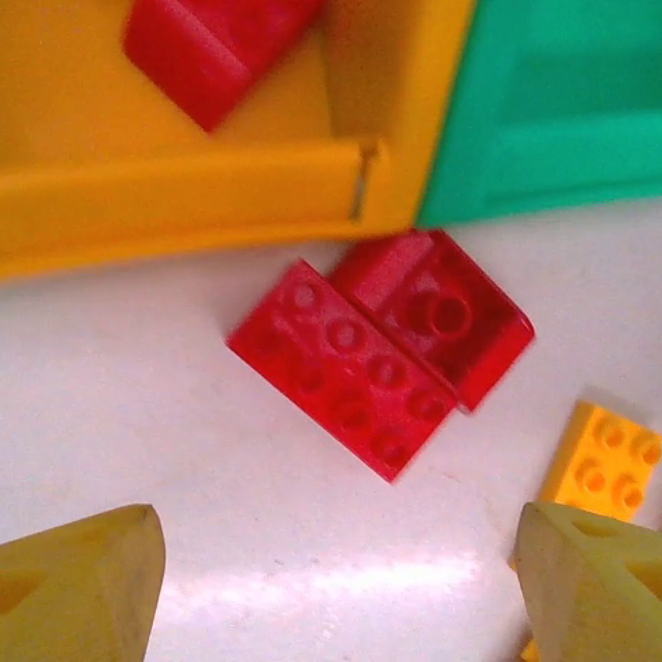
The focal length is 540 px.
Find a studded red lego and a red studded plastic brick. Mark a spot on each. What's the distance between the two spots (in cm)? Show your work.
Studded red lego: at (414, 282), depth: about 15.4 cm
Red studded plastic brick: at (304, 338), depth: about 15.0 cm
Offset across the image: about 3.5 cm
Depth offset = 15.4 - 15.0 = 0.4 cm
Distance = sqrt(offset across the image^2 + depth offset^2) = sqrt(3.5^2 + 0.4^2) = 3.5 cm
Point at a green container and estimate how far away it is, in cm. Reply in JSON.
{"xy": [588, 99], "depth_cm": 18.0}
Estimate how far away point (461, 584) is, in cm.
18.6
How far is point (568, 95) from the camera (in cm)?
17.8
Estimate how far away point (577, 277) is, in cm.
18.7
